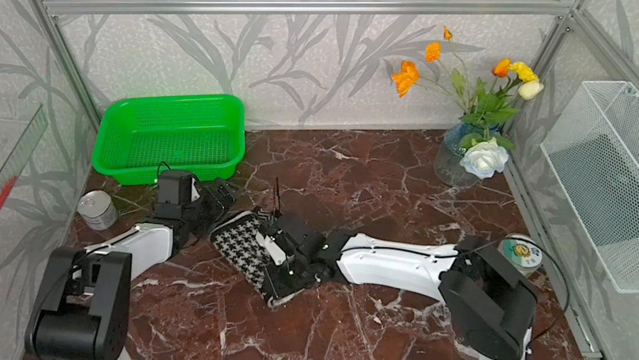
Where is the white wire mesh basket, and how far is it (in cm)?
(634, 212), 87.4 cm
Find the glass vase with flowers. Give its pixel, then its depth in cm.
(475, 148), 83.1 cm
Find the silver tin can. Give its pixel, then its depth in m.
(99, 212), 0.983 m
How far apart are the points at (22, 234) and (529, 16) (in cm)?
125.7
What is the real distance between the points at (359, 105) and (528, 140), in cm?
47.1
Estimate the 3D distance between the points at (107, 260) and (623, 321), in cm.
98.0
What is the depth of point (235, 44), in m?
1.071
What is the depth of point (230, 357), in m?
0.838
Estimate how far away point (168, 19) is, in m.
1.009
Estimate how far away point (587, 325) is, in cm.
91.8
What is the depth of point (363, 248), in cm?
62.9
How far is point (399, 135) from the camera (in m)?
1.230
